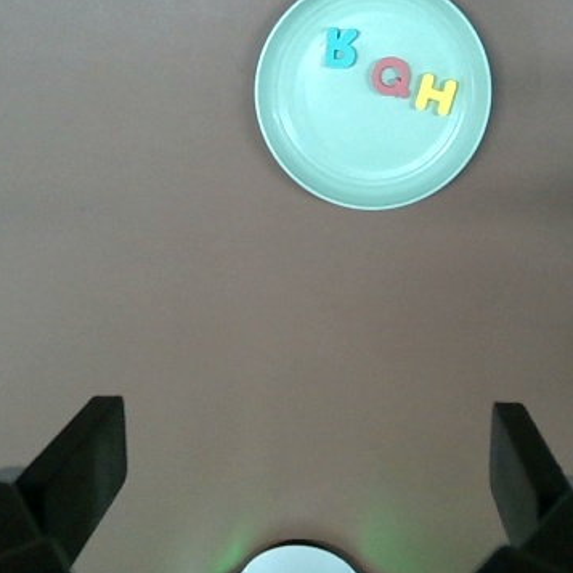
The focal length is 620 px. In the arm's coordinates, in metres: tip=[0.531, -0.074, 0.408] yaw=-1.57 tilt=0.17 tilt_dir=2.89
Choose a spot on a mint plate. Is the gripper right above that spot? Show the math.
Mint plate: at (345, 153)
Going straight down, the gripper lands at: (355, 151)
Offset right in the picture ≈ -0.009 m
Offset up in the picture ≈ -0.002 m
Picture right, in the arm's axes = (cos(yaw), sin(yaw)) = (cos(-1.57), sin(-1.57)) = (0.001, -1.000)
Picture up, in the arm's axes = (-sin(yaw), cos(yaw)) = (1.000, 0.001)
Move = offset right * picture right + offset up * picture up = -0.009 * (0.001, -1.000) + (-0.002) * (1.000, 0.001) = (-0.002, 0.009) m
New position = tip + move = (0.531, -0.074) + (-0.002, 0.009) = (0.529, -0.065) m
Distance to move = sqrt((-0.002)^2 + 0.009^2) = 0.009 m
Lined up (within 0.02 m)? 0.009 < 0.02, so yes
